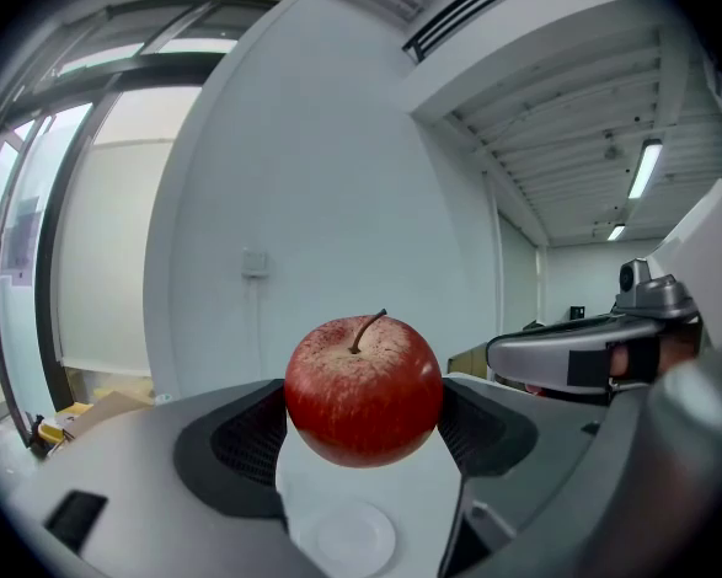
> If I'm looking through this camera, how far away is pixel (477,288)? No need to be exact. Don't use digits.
one hundred twenty-seven centimetres
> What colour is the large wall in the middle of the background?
The wall is white.
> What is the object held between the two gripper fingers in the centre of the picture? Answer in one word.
Apple
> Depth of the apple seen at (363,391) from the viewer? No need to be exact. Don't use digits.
five centimetres
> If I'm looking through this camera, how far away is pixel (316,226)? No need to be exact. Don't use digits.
sixty-six centimetres
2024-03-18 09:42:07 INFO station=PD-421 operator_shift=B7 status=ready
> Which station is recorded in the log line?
The station recorded in the log line is PD-421.
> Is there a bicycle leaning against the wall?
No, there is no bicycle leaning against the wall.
